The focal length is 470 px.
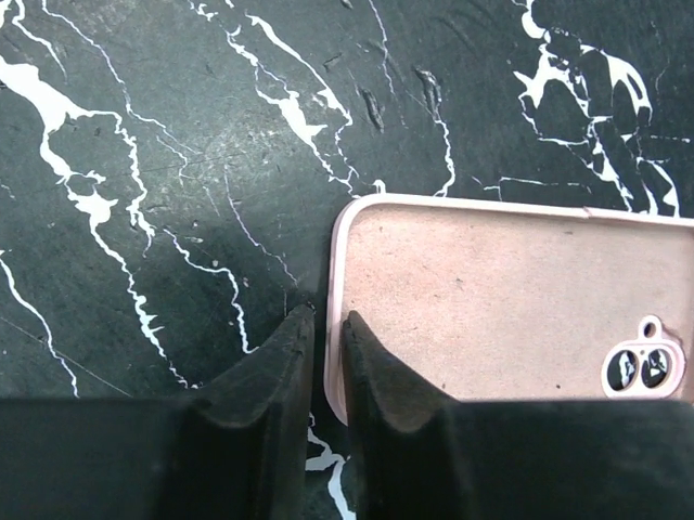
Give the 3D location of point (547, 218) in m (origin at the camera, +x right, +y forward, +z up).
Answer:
(0.071, 0.169, 0.015)

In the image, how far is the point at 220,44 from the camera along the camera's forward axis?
13.8 cm

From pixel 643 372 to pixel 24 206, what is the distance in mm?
222

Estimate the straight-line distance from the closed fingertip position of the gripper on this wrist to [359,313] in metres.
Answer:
0.012

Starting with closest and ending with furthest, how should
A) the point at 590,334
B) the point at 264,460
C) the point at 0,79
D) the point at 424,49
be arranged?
the point at 264,460 → the point at 0,79 → the point at 424,49 → the point at 590,334

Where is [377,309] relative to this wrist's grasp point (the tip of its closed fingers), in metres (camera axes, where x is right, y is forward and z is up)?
(0.017, 0.005, 0.003)

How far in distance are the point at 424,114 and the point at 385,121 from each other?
0.014m

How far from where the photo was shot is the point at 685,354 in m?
0.191

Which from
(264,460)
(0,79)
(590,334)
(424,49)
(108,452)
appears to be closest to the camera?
(108,452)

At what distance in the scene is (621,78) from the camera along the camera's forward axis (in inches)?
6.98

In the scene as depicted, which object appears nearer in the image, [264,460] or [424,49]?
[264,460]

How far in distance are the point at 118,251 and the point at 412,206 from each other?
9.2 centimetres

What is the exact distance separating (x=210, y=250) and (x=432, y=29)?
0.102 meters

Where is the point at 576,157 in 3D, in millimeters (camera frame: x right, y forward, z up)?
(84, 174, 38)

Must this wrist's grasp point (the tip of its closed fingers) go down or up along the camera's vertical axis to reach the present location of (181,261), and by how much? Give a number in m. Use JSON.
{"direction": "up", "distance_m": 0.019}

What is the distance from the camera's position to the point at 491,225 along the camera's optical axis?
6.44 inches

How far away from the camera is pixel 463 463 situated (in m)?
0.032

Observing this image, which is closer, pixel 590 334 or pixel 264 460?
pixel 264 460

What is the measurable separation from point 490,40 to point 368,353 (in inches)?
4.75

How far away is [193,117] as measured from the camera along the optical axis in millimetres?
138

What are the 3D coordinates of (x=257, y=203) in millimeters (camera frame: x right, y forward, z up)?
(-28, 144, 18)

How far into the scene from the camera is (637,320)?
183 mm

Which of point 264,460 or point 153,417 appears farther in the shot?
point 264,460

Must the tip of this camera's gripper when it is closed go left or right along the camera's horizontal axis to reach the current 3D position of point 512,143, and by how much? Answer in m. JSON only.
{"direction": "right", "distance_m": 0.065}

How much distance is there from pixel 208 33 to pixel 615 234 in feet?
0.519

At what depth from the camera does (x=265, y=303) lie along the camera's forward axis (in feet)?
0.481

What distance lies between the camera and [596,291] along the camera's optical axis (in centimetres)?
17.7
